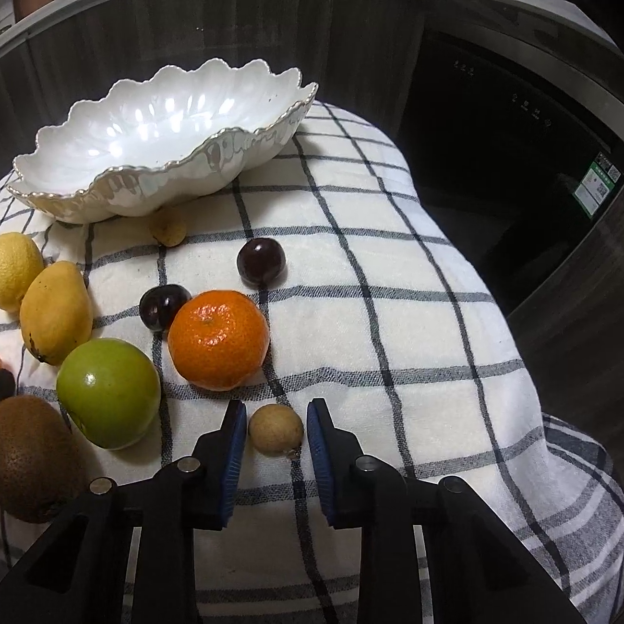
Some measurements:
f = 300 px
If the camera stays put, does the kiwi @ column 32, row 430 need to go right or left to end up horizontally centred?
Right.
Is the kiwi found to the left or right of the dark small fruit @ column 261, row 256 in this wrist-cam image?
Left.
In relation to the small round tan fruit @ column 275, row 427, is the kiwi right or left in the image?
Left.
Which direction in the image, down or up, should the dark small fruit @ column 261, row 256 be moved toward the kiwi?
Down.
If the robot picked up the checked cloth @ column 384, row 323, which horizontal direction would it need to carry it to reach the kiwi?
Left.
